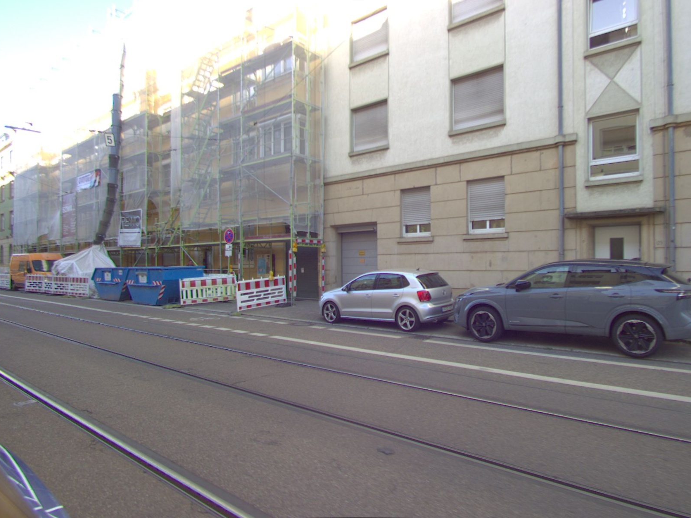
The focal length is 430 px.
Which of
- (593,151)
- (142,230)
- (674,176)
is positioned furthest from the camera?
(142,230)

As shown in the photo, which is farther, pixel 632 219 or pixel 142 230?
pixel 142 230

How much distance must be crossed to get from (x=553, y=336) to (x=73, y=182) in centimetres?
3189

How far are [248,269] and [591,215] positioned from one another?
1416 centimetres

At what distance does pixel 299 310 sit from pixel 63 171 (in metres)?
26.5

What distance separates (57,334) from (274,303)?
6.70m

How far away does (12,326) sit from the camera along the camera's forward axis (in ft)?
37.6

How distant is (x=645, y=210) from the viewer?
9.79 meters

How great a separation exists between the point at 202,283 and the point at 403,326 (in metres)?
9.78

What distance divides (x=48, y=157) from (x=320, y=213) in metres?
29.8

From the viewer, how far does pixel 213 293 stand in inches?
679

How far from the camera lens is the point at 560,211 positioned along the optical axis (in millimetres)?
11321

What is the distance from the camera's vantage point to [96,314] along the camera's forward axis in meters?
14.7

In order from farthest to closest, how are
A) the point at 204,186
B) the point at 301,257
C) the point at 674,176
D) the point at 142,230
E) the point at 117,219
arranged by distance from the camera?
the point at 117,219, the point at 142,230, the point at 204,186, the point at 301,257, the point at 674,176

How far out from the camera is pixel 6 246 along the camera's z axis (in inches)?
1929

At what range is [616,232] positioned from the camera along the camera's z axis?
10.9 meters

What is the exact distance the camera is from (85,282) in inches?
855

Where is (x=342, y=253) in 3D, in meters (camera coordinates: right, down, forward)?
(-0.12, -0.21, 17.31)

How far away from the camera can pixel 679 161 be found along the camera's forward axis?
966 centimetres

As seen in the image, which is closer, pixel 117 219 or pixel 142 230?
pixel 142 230

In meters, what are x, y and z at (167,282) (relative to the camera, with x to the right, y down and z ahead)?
(-6.97, 0.89, 17.22)

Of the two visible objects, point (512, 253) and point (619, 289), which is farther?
point (512, 253)

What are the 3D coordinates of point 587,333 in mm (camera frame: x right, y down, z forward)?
(4313, 1293, 7523)
